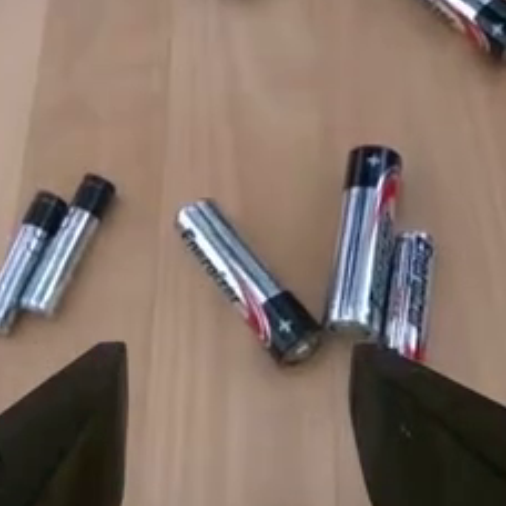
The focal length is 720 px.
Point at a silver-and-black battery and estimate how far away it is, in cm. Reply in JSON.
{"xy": [376, 165], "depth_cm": 18.3}
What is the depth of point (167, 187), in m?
0.211
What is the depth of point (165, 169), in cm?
21.4
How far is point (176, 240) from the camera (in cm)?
20.3
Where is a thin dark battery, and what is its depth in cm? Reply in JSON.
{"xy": [480, 12], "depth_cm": 19.6}
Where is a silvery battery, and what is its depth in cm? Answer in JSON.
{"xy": [278, 318], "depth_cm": 17.3}
